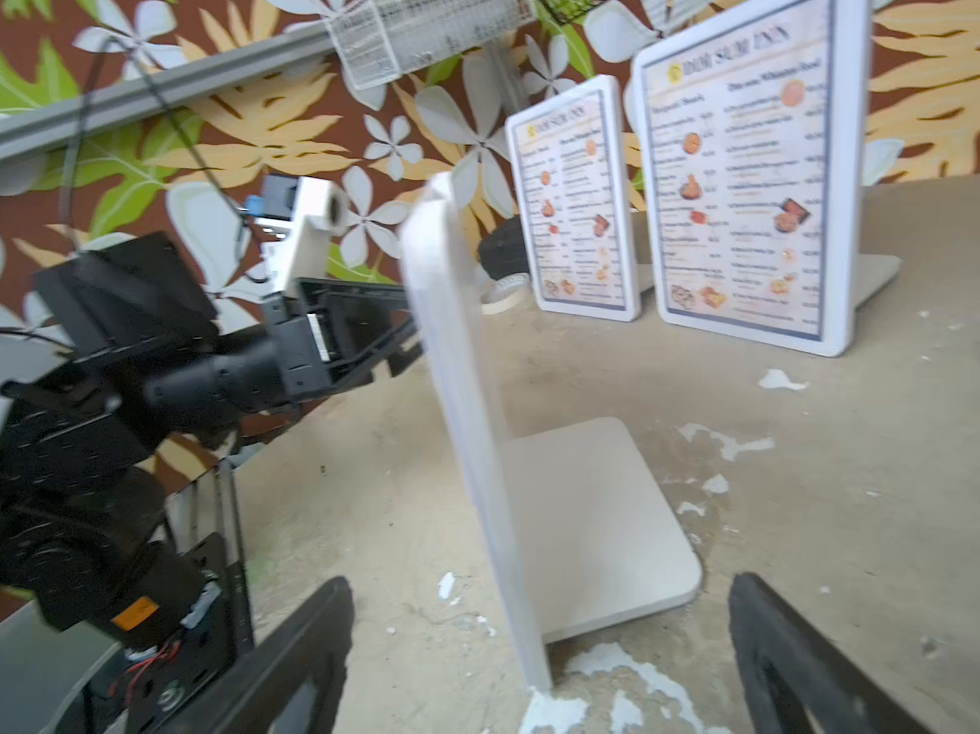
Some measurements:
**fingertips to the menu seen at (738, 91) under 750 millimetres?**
yes

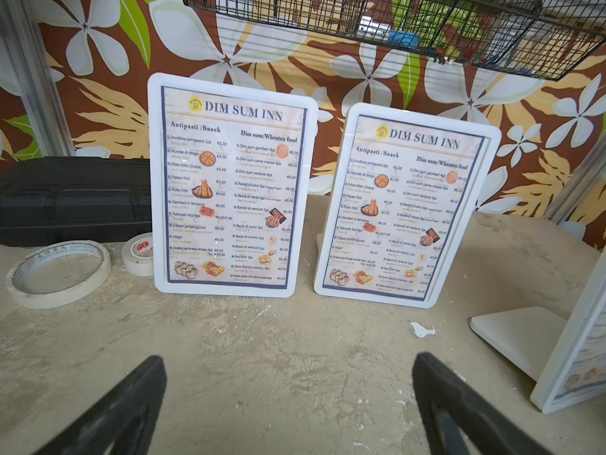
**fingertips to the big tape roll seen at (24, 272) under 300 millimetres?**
no

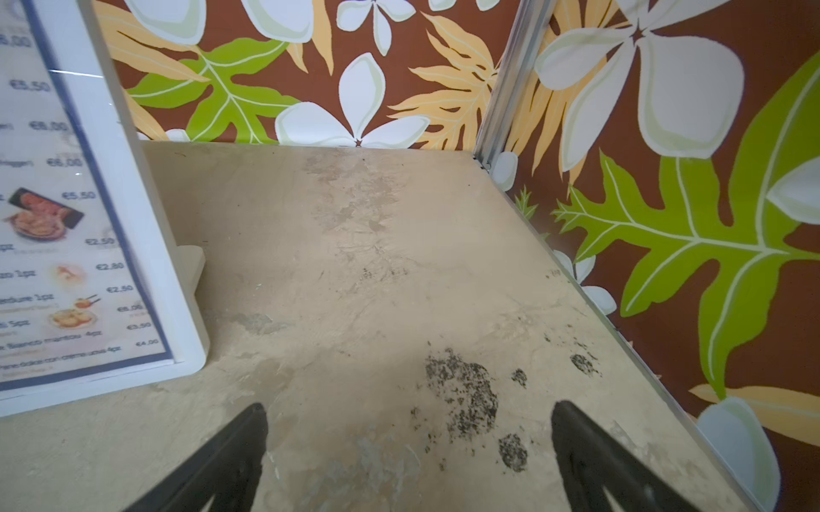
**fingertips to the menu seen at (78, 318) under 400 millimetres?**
yes

